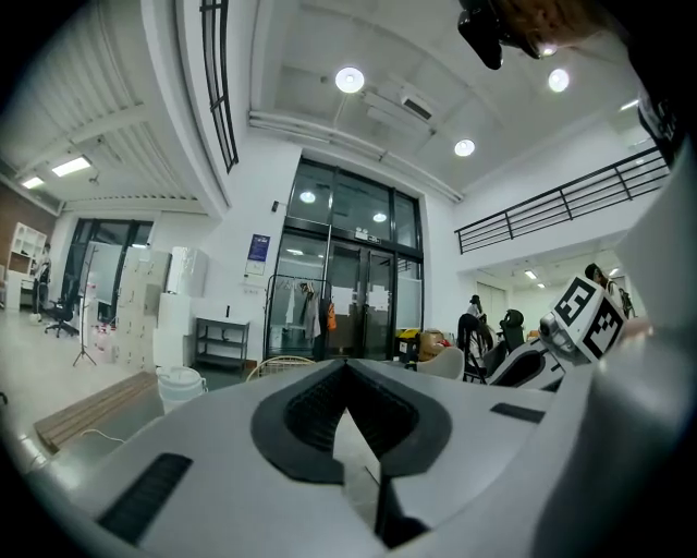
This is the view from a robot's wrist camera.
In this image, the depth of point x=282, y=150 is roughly 9.4 ft.
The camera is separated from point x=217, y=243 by 7.3 ft.
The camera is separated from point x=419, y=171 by 12.3 ft.
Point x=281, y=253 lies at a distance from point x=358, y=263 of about 5.2 ft.
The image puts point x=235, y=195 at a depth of 8.0 ft.
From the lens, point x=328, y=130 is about 9.3 ft away.
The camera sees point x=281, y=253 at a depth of 9.5 ft.
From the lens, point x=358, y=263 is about 11.3 ft away.
